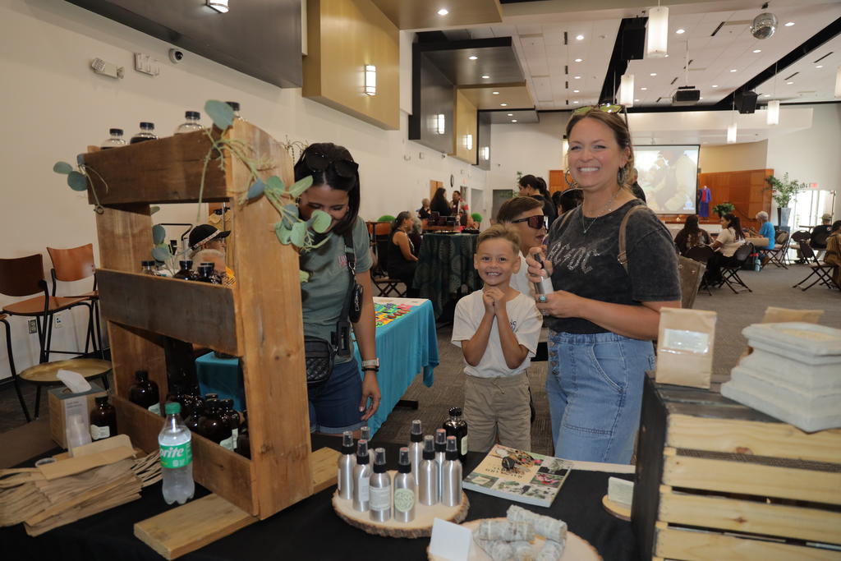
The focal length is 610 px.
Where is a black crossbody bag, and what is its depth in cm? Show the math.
Position in the image: (342, 332)
Endpoints: (315, 386), (352, 238)
Span in the image = √((352 − 315)² + (386 − 238)²) = 153 px
Physical span ≈ 46.7 cm
Depth = focal length × physical span ÷ span in the image = 610 × 46.7 ÷ 153 = 186.2 cm
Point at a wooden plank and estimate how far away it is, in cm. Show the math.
Position in the image: (269, 337)
Endpoints: (249, 125), (282, 508)
Span in the image = √((282 − 249)² + (508 − 125)²) = 384 px
Physical span ≈ 79.3 cm
Depth = focal length × physical span ÷ span in the image = 610 × 79.3 ÷ 384 = 126.0 cm
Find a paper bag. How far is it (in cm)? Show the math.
Position in the image: (686, 347)
Endpoints: (683, 385), (688, 310)
Span in the image = √((688 − 683)² + (385 − 310)²) = 75 px
Physical span ≈ 14.1 cm
Depth = focal length × physical span ÷ span in the image = 610 × 14.1 ÷ 75 = 114.7 cm
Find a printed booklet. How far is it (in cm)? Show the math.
Position in the image: (519, 476)
Endpoints: (469, 474), (566, 478)
Span in the image = √((566 − 469)² + (478 − 474)²) = 97 px
Physical span ≈ 22.4 cm
Depth = focal length × physical span ÷ span in the image = 610 × 22.4 ÷ 97 = 140.9 cm
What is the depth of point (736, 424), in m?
1.030
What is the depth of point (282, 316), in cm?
128.6
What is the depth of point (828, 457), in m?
0.999
